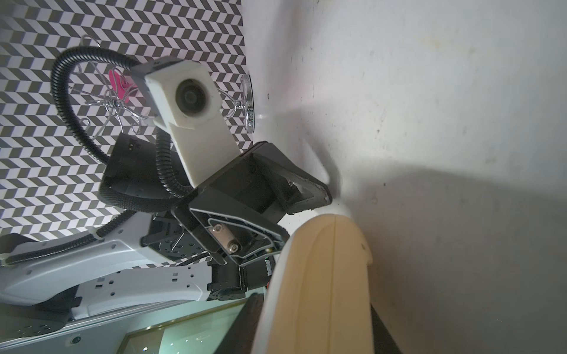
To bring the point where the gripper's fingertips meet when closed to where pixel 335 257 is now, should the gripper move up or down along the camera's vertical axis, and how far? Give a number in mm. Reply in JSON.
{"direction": "up", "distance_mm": 23}

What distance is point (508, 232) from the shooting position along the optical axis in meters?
0.047

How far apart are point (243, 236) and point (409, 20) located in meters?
0.139

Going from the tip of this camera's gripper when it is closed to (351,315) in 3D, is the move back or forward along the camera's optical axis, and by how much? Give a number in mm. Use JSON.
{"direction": "back", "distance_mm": 32}

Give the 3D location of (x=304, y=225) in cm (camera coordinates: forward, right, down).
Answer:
(8.8, 0.7, 1.9)

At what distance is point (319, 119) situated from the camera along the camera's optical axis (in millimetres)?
137

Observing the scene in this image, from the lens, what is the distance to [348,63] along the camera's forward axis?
0.097 meters

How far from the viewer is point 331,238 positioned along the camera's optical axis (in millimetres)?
81

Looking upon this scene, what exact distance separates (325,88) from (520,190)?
0.326 ft

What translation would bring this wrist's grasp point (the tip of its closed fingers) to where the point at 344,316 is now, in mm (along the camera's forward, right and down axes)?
(-33, 17, -11)

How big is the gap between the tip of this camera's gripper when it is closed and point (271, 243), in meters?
0.045

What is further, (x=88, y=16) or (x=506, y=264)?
(x=88, y=16)

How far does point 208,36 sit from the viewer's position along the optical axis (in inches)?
22.50

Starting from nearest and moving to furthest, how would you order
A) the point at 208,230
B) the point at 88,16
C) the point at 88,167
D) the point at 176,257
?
the point at 208,230, the point at 176,257, the point at 88,16, the point at 88,167

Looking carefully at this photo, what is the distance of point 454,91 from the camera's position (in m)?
0.053

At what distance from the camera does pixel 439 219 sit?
63mm

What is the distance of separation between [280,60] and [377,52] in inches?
6.11

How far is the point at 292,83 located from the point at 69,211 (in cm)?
79.6

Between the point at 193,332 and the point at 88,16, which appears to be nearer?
the point at 193,332

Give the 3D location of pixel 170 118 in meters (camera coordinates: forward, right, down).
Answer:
(0.131, -0.078, -0.038)

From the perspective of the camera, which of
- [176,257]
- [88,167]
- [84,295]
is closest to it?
[176,257]

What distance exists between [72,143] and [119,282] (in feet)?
1.441

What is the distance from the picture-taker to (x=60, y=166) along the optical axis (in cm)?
55.2

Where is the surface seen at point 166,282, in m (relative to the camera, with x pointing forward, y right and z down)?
(0.389, -0.241, 0.188)

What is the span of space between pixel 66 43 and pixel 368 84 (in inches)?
30.30

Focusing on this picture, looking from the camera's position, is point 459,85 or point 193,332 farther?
point 193,332

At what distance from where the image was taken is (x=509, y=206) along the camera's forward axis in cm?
4.6
